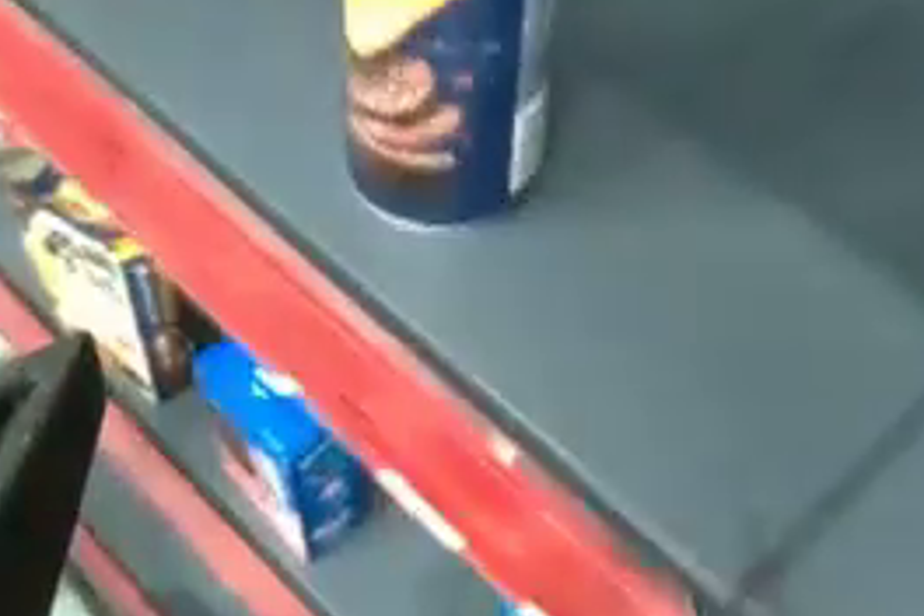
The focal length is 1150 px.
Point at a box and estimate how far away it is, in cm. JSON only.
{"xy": [299, 470], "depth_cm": 67.6}
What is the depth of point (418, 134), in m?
0.334
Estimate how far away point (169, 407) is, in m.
0.824
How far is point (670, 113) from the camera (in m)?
0.400
